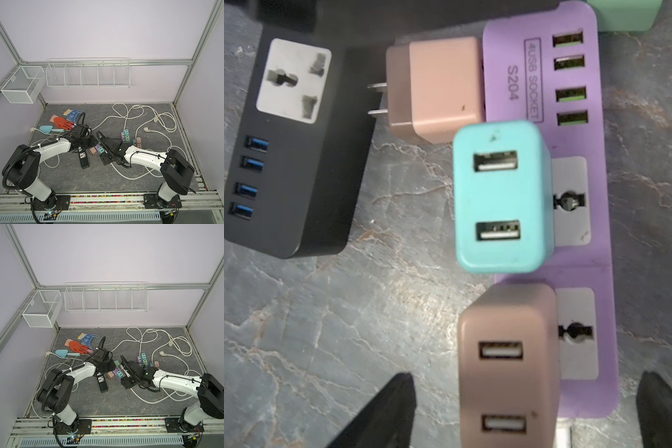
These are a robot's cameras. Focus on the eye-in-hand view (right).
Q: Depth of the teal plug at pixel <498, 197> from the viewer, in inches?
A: 3.4
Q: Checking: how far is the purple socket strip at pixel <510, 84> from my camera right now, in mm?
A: 131
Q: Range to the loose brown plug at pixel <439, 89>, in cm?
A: 14.6
